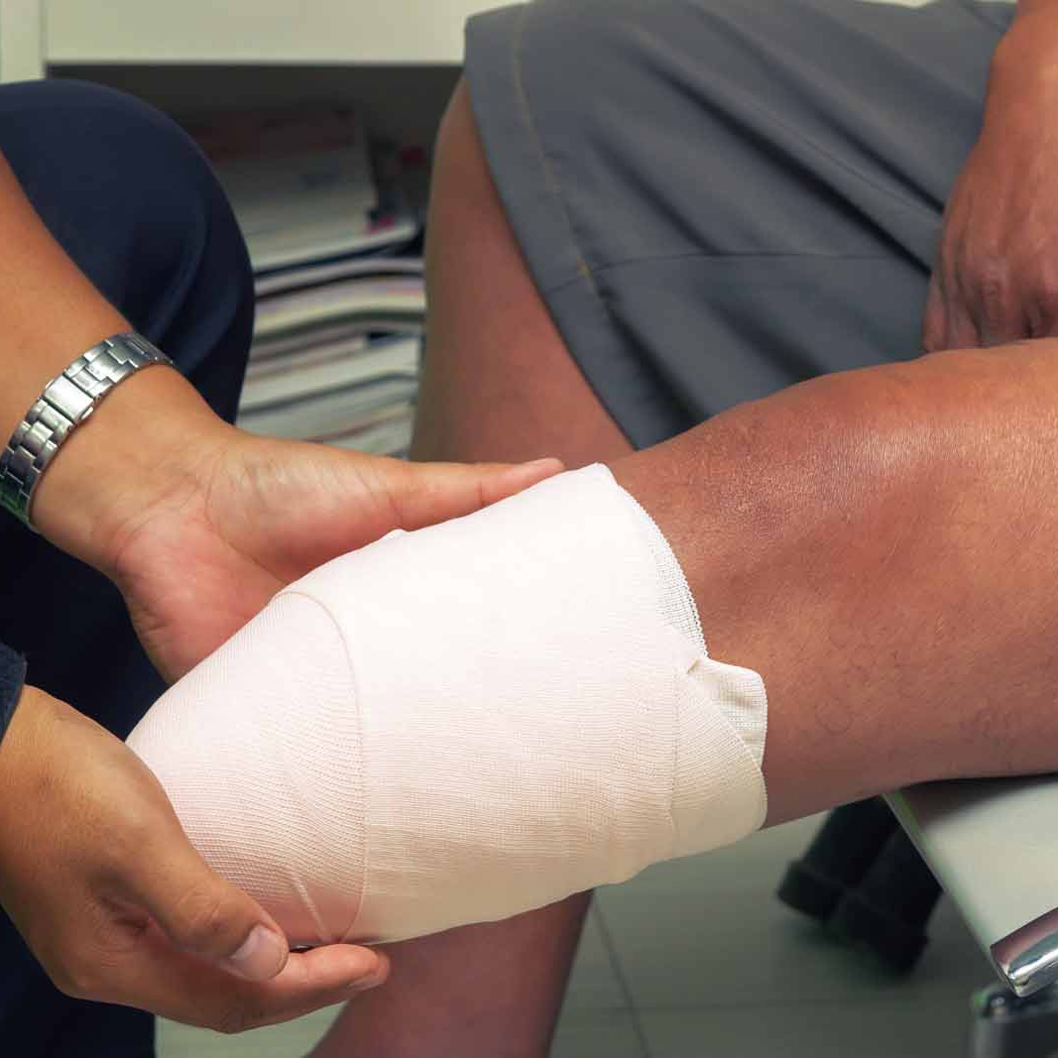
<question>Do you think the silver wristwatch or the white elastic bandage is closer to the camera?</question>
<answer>white elastic bandage</answer>
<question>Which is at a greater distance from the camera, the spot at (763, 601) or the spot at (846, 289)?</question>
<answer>spot at (846, 289)</answer>
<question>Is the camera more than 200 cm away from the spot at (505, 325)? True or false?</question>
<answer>False</answer>
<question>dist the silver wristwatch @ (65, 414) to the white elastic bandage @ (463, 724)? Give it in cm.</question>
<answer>19.6</answer>
